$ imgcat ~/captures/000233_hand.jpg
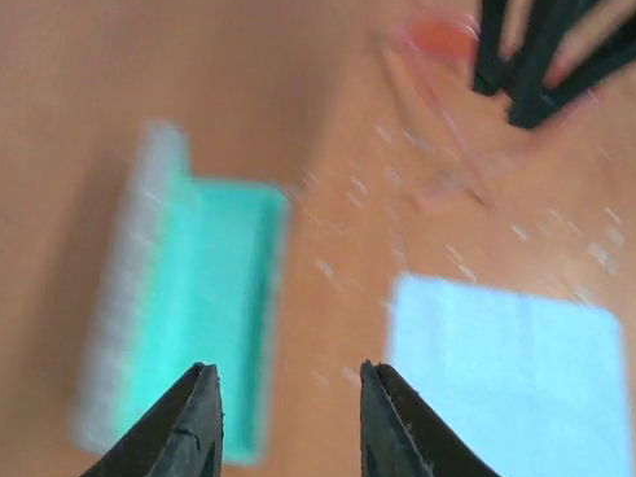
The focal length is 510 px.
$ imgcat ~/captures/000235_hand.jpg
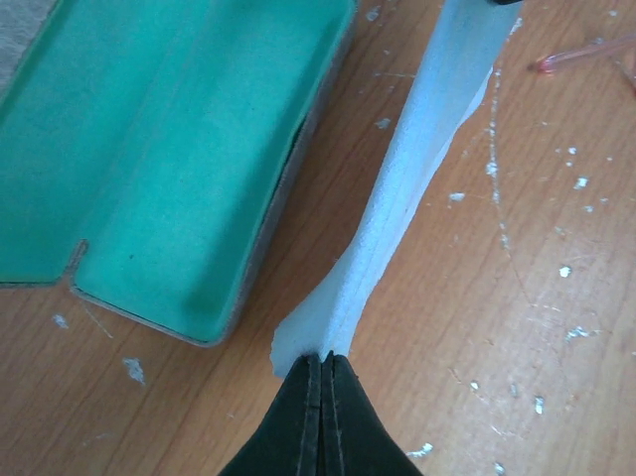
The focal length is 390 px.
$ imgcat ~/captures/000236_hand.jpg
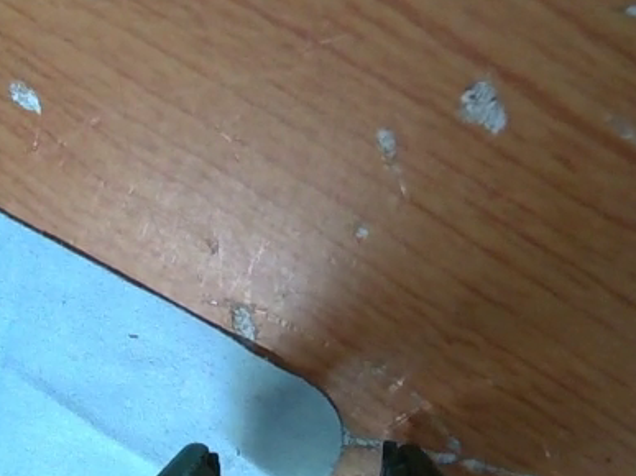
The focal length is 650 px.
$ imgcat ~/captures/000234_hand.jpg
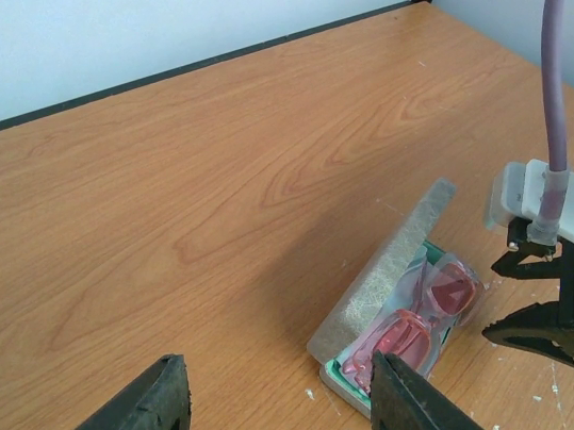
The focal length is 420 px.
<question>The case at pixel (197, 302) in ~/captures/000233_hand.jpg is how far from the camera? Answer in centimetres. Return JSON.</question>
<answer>{"estimate_cm": 30.6}</answer>
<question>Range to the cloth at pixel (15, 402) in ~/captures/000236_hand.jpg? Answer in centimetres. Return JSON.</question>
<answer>{"estimate_cm": 11.8}</answer>
